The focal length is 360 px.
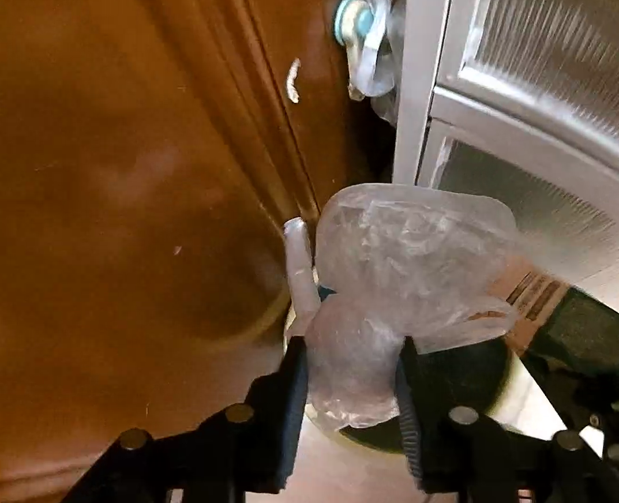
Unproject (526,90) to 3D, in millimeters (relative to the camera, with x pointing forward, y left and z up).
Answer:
(151, -114, 88)

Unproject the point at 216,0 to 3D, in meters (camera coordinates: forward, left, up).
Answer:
(0.097, 0.034, 0.085)

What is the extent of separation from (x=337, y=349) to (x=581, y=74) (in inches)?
6.72

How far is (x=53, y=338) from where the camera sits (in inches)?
3.76

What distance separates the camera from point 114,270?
11.7 centimetres

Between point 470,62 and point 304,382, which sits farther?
point 470,62

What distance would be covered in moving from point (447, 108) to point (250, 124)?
0.115 meters

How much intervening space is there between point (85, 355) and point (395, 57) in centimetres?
22.2

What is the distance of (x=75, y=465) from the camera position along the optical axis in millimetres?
117

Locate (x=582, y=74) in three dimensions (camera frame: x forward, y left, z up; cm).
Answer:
(11.9, -13.0, 8.9)

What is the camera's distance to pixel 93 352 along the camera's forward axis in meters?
0.118

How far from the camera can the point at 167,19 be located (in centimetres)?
8.6

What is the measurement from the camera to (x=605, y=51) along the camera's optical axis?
0.099 meters

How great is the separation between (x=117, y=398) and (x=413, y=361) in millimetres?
137

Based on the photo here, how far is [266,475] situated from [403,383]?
0.049 m

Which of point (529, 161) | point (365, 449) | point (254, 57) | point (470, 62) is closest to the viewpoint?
point (254, 57)

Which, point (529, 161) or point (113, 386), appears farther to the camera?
point (529, 161)

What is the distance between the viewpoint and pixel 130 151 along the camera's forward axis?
0.102 m

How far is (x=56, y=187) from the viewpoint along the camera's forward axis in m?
0.080

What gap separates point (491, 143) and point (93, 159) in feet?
0.684

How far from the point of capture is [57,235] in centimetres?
8.6

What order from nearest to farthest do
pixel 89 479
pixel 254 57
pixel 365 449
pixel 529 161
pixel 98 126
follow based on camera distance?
1. pixel 89 479
2. pixel 98 126
3. pixel 254 57
4. pixel 529 161
5. pixel 365 449

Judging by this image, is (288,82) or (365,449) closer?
(288,82)
